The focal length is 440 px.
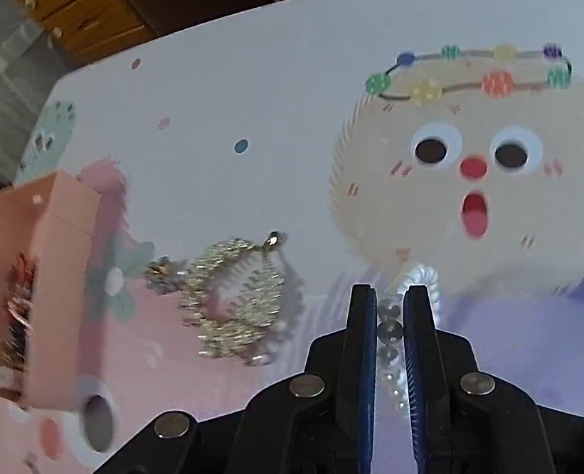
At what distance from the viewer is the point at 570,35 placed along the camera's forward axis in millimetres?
206

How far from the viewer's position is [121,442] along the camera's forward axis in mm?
249

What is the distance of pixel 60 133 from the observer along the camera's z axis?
1.384ft

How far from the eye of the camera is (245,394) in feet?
0.731

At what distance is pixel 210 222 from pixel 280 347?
0.310 feet

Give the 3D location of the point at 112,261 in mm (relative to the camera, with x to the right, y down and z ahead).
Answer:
(-134, 21, 305)

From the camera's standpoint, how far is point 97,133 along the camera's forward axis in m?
0.380

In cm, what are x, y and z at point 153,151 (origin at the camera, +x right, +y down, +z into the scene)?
(-11.1, -6.4, 32.8)

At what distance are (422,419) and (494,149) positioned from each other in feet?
0.575

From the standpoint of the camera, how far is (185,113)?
12.89 inches

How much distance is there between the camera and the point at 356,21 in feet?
0.937

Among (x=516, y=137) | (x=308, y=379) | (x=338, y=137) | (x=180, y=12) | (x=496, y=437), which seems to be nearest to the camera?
(x=496, y=437)

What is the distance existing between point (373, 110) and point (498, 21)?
10.4 cm

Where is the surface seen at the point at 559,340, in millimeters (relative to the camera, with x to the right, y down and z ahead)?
(114, 49, 162)

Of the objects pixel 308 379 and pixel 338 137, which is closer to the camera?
pixel 308 379

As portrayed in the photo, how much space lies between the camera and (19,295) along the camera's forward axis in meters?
0.351

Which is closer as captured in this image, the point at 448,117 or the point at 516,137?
the point at 516,137

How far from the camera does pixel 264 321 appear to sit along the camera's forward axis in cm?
23.2

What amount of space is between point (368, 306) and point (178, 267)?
0.619ft

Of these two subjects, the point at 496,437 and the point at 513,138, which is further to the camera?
the point at 513,138

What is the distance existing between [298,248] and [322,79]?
0.118 meters

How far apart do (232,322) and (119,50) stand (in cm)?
113.5

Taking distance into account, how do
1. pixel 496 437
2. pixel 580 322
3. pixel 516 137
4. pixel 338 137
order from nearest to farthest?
pixel 496 437
pixel 580 322
pixel 516 137
pixel 338 137
